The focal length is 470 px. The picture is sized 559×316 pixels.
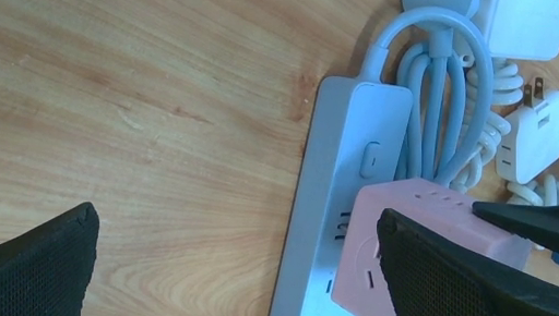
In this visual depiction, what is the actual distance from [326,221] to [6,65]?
6.26 inches

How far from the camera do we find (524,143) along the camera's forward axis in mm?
346

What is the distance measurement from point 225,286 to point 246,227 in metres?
0.03

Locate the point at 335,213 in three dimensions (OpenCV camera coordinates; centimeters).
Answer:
(2.7, 2.8, 24.0)

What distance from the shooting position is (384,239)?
14.0 cm

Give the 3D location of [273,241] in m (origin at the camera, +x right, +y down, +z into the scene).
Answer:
(-0.004, 0.046, 0.259)

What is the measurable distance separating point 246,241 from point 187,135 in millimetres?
70

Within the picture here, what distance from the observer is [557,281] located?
19.50 inches

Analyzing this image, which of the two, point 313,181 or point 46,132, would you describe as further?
point 313,181

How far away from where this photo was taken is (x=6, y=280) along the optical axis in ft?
0.28

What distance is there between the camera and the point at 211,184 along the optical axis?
0.23 meters

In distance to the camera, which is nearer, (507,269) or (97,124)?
(507,269)

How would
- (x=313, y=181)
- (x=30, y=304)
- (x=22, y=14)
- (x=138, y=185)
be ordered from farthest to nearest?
1. (x=313, y=181)
2. (x=138, y=185)
3. (x=22, y=14)
4. (x=30, y=304)

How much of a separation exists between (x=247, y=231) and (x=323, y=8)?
0.12 metres

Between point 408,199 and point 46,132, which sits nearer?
point 46,132

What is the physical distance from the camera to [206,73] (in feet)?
0.68

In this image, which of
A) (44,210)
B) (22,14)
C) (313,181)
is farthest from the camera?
(313,181)

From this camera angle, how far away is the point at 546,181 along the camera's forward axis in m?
0.37

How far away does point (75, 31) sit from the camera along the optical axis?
0.555ft

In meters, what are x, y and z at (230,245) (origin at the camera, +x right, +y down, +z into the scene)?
(-0.026, 0.045, 0.243)

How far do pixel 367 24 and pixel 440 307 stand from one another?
0.590ft

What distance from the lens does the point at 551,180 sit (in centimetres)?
37.3
